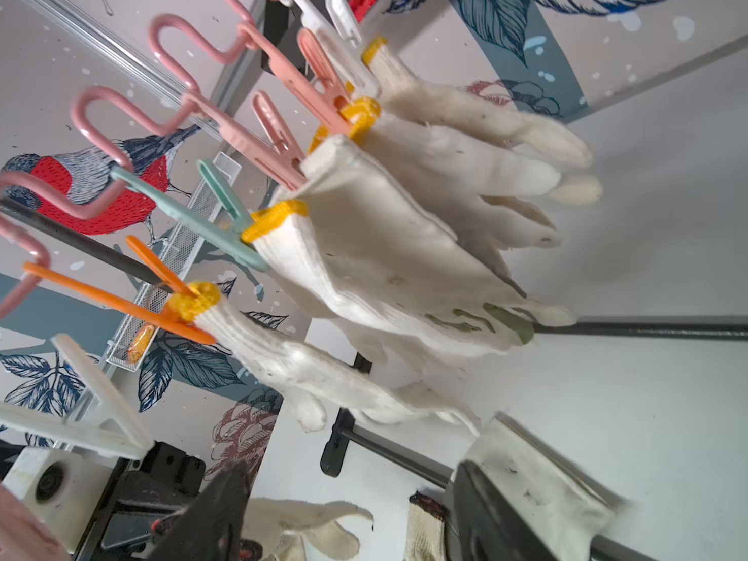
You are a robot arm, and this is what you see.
In the gripper frame, the vertical correction needed to align with the white clothespin at (342, 53) is 11 cm up.
The fingertips would draw level with the white clothespin at (342, 53) after a forward move of 18 cm.
